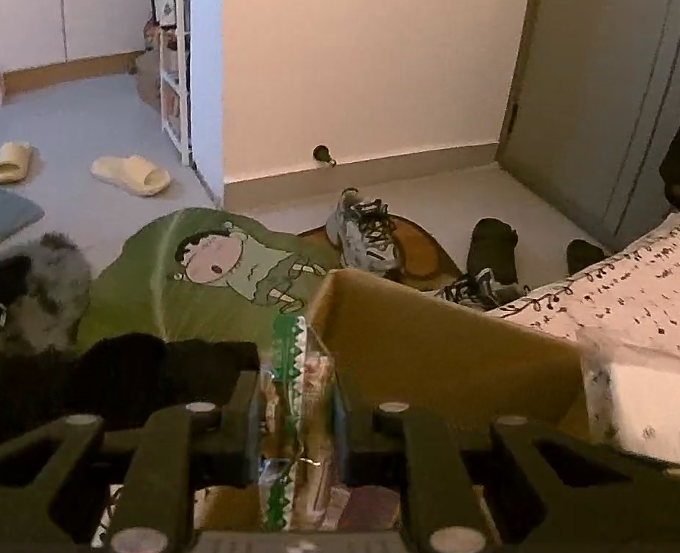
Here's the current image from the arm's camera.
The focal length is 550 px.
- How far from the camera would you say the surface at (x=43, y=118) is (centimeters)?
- 164.7 centimeters.
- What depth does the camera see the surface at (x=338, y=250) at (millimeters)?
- 1209 millimeters.
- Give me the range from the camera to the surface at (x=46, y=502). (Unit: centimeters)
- 6.2 centimeters.
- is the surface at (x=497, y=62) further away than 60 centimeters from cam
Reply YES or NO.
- YES.
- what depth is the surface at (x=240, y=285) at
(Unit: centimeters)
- 109.2 centimeters.
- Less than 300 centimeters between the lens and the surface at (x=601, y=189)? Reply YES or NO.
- YES.
